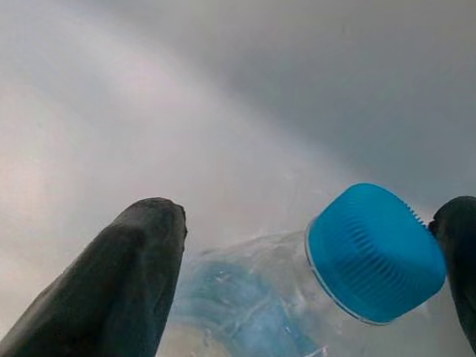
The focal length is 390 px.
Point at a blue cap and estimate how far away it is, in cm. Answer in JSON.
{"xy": [375, 256], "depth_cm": 7.6}
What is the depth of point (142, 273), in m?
0.071
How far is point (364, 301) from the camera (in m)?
0.076
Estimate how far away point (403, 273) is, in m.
0.076
